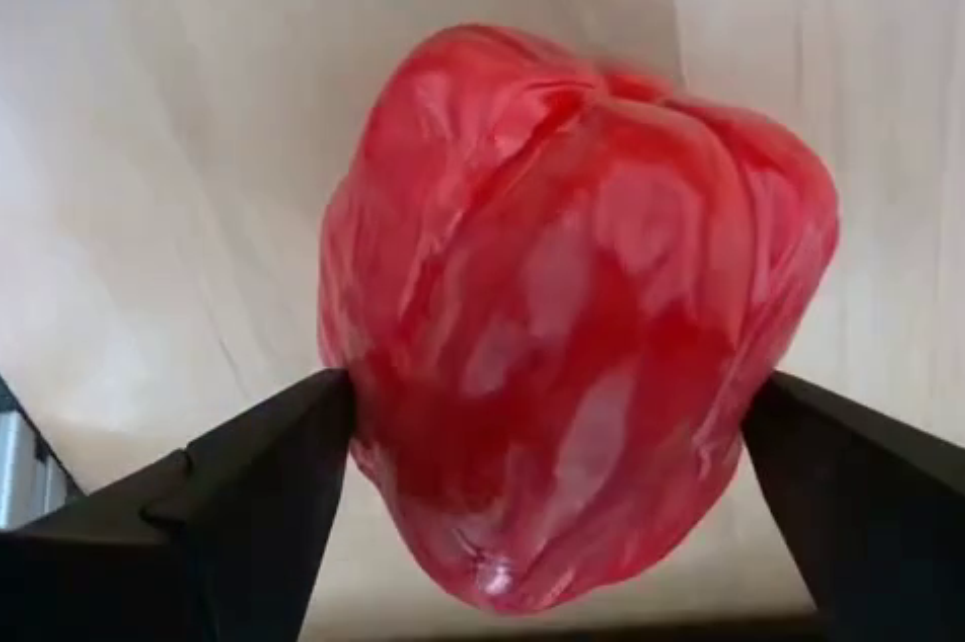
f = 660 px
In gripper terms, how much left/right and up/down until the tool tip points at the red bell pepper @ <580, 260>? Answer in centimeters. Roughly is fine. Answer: 0 centimeters right; 3 centimeters up.
